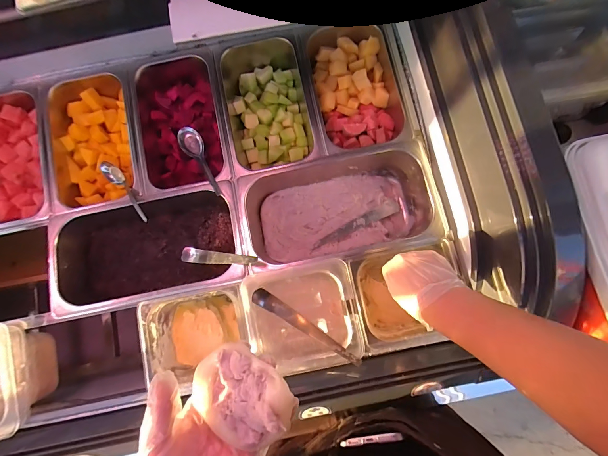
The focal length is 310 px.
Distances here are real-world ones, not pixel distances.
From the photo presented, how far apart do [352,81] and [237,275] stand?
42.3cm

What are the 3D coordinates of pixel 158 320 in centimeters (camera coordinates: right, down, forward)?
(-25.4, 16.1, 53.6)

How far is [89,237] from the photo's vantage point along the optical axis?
0.60 meters

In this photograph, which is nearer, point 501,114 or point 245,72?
point 501,114

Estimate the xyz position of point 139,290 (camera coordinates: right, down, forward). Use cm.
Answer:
(-30.5, 11.4, 56.8)

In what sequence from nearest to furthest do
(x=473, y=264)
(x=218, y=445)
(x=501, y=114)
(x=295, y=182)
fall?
(x=218, y=445), (x=501, y=114), (x=473, y=264), (x=295, y=182)

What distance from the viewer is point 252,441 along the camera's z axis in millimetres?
285

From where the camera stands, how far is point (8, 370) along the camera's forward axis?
49.0 centimetres

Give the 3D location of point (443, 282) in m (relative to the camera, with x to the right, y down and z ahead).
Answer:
(0.172, 0.067, 0.378)

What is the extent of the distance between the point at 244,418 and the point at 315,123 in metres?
0.45

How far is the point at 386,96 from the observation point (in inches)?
22.98

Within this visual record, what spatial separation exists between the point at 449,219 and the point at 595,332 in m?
0.23

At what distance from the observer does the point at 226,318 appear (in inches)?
22.21

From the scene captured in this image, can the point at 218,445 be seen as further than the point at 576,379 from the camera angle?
Yes

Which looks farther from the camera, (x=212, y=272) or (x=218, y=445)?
(x=212, y=272)

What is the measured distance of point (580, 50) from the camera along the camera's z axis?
0.57 m

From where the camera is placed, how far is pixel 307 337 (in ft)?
1.62

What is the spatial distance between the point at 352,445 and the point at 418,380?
164 mm

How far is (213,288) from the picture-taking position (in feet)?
1.69

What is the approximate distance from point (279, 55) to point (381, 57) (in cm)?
20.9

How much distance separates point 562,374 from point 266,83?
0.64 metres

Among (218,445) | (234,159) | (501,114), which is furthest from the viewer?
(234,159)

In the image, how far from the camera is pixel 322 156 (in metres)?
0.54
